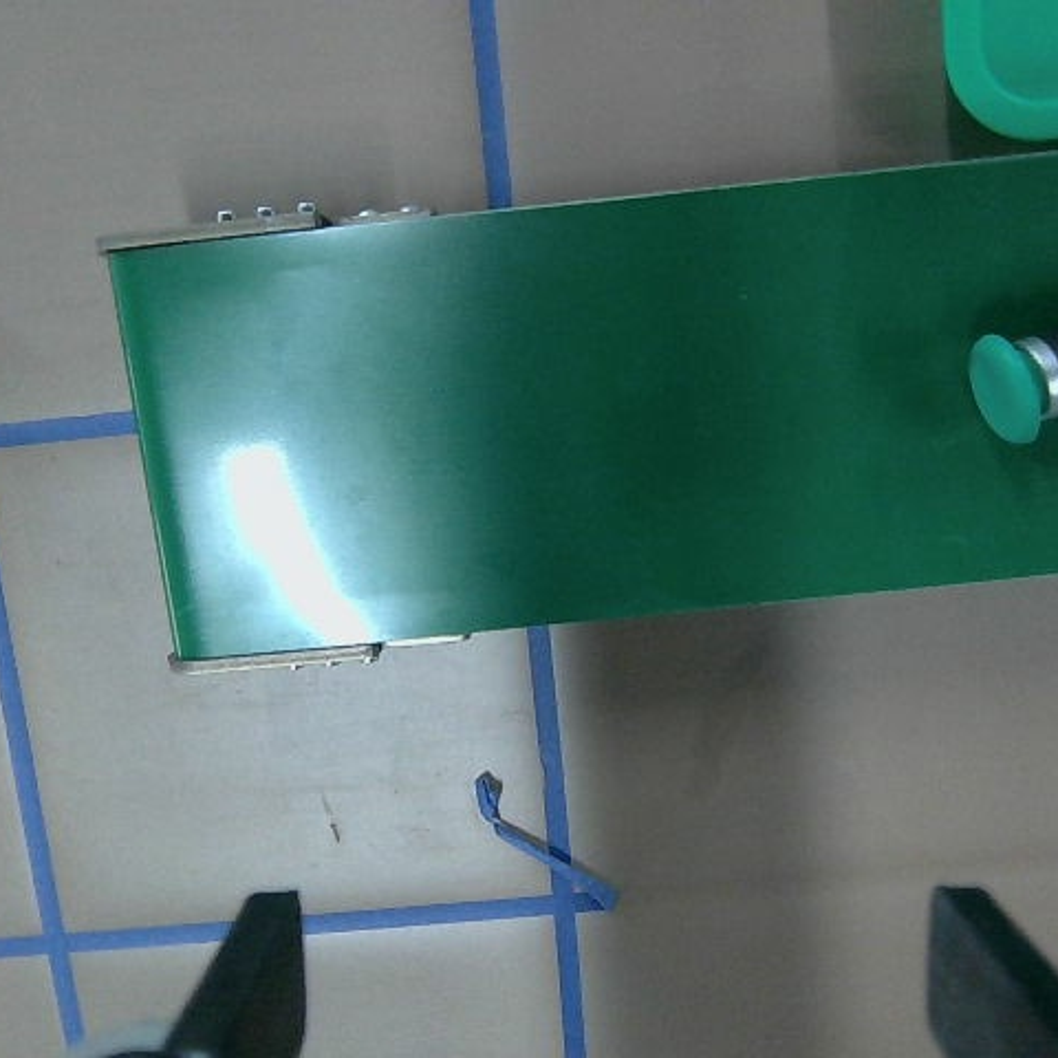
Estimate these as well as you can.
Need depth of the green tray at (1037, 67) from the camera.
Depth: 411 millimetres.
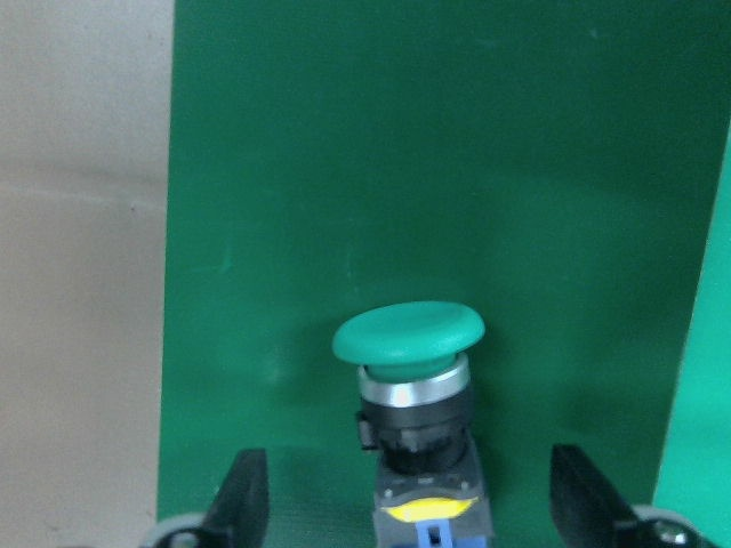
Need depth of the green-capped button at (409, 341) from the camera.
Depth: 135 millimetres.
